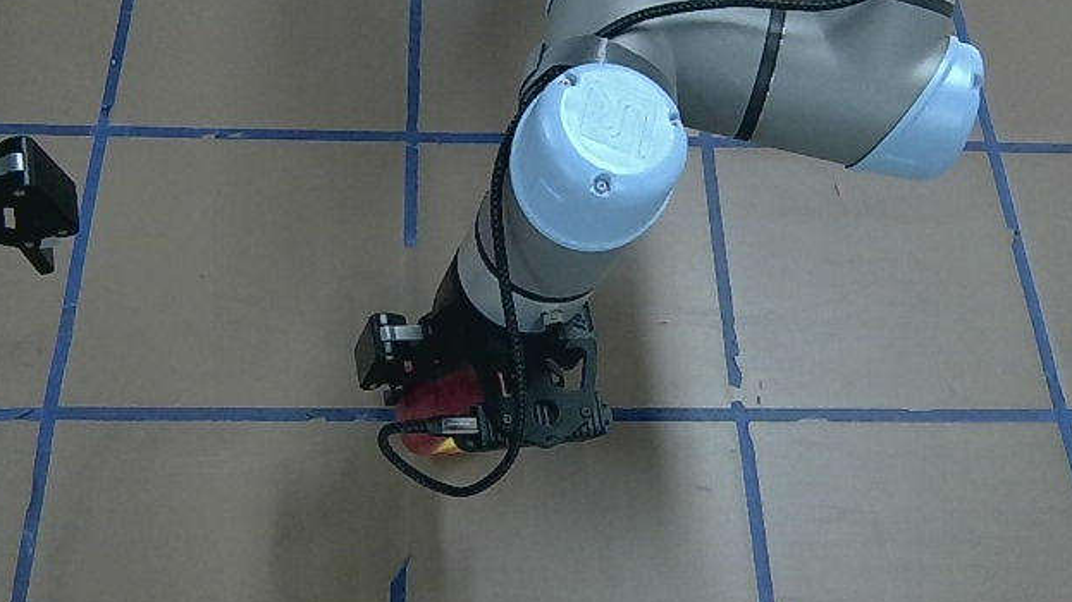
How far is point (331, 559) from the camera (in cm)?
79.9
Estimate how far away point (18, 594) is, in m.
0.777
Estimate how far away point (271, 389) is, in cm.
85.9
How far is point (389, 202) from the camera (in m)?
0.939
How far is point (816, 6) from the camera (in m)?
0.592
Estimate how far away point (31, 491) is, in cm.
80.9
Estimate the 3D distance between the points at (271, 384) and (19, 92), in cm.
34.2
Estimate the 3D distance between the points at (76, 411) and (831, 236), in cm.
58.1
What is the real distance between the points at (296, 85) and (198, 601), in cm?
42.0
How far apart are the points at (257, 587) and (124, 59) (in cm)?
45.7
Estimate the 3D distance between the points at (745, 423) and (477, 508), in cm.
20.2
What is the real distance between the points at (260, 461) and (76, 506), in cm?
12.4
